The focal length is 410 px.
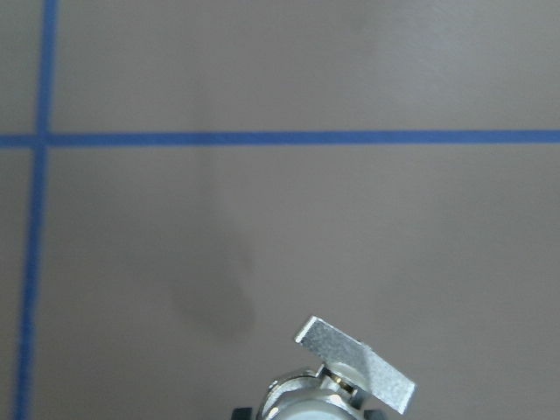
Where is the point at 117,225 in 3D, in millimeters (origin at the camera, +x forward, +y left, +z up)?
(280, 112, -9)

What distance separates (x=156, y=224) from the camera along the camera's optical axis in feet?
0.92

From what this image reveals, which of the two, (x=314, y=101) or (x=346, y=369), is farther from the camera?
(x=314, y=101)

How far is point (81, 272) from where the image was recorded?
0.907 ft

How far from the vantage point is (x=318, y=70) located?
0.30 m

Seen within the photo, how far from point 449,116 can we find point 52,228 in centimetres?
29.2

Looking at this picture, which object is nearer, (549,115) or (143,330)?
(143,330)

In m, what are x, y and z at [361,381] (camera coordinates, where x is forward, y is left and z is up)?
(0.174, -0.035, -0.073)

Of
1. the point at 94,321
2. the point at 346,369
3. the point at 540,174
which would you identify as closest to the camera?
the point at 346,369

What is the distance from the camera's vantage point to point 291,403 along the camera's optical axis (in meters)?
0.16

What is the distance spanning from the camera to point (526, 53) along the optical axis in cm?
30.6

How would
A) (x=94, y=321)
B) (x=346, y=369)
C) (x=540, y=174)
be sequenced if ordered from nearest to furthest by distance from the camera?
(x=346, y=369) < (x=94, y=321) < (x=540, y=174)

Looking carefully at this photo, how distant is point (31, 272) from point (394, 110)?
27.8cm

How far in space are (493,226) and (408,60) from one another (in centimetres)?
13.6

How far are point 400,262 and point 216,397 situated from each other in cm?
15.7

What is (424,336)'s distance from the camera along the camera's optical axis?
28.3 cm

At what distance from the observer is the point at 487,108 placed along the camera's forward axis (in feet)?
0.98

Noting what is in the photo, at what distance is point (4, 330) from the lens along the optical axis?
27.1 cm

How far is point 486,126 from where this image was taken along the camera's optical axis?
29.9 centimetres

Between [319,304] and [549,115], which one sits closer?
[319,304]

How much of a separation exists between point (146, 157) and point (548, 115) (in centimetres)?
29.7

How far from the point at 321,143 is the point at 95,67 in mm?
170

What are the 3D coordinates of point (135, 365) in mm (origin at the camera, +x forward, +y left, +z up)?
(273, 97, -103)
